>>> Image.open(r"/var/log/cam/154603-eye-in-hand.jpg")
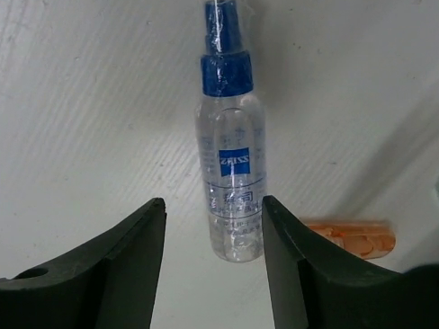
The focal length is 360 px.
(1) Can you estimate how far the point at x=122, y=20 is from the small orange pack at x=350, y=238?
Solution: 17.5 centimetres.
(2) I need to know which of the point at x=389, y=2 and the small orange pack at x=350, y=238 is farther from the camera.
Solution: The small orange pack at x=350, y=238.
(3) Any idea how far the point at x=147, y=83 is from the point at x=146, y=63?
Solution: 1.0 centimetres.
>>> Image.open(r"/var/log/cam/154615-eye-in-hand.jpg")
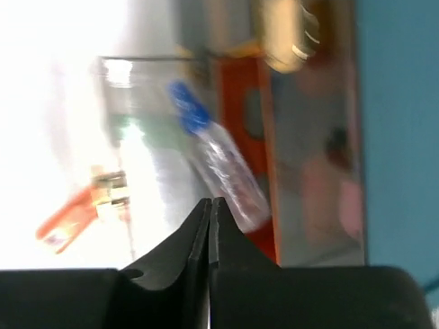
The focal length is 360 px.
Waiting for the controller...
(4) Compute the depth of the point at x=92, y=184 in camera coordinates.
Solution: 33.5 centimetres.
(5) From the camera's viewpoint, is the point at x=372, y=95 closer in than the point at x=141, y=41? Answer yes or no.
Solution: Yes.
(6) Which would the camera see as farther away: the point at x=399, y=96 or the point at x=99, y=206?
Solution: The point at x=99, y=206.
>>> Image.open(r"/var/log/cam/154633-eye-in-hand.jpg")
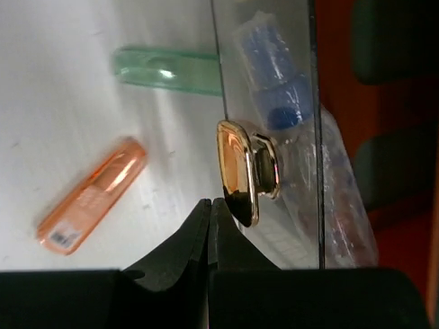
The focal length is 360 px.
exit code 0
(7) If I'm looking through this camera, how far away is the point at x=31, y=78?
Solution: 20.0 centimetres.
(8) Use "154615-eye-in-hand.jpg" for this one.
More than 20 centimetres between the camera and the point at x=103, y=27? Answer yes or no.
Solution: Yes.
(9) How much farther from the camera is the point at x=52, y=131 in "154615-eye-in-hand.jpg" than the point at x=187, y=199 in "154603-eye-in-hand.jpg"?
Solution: 11.1 centimetres.
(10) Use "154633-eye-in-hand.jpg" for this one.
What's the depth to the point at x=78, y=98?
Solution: 21.1 centimetres.
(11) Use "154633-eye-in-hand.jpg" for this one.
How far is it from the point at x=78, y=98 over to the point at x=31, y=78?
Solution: 2.6 centimetres.
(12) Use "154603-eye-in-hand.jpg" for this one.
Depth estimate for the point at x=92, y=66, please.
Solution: 16.6 centimetres.
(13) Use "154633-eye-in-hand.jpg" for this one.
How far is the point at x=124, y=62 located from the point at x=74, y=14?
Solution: 3.6 centimetres.
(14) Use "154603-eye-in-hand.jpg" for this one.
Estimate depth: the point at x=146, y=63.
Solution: 16.8 centimetres.
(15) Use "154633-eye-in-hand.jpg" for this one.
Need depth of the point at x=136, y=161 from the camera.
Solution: 22.7 centimetres.
